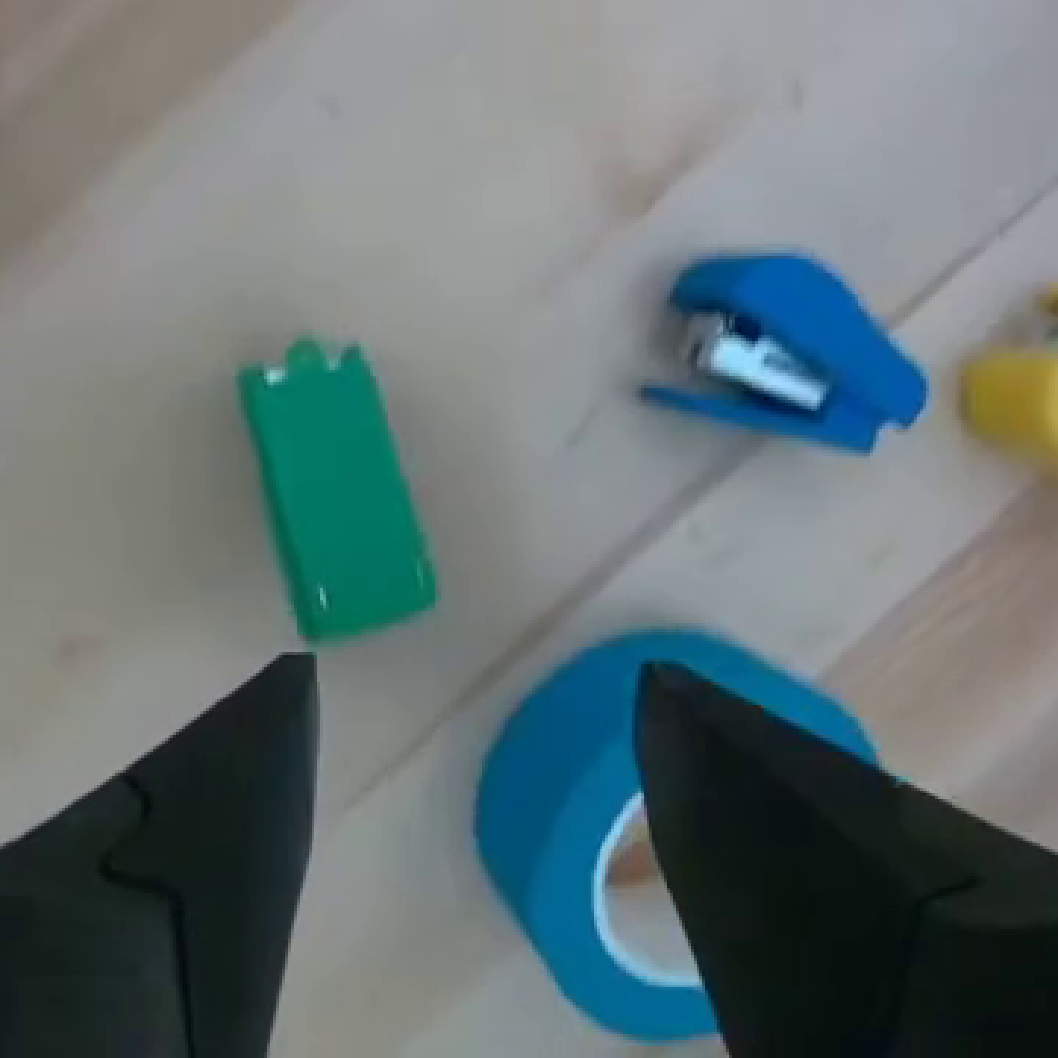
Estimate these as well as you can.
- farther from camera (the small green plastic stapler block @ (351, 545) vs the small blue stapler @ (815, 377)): small blue stapler
